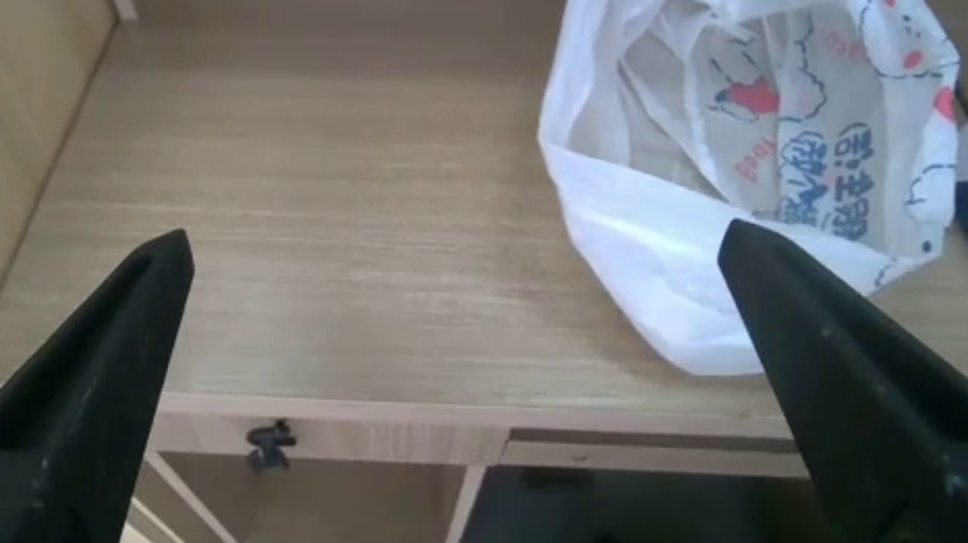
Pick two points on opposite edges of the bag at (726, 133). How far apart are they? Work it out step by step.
Physical size ≈ 24.4 cm
Opposite edges: (539, 133), (956, 133)
Size in pixels = 956 - 539 = 417 px
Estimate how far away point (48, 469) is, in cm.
7.8
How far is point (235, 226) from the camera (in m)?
0.444
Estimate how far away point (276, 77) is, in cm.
52.4
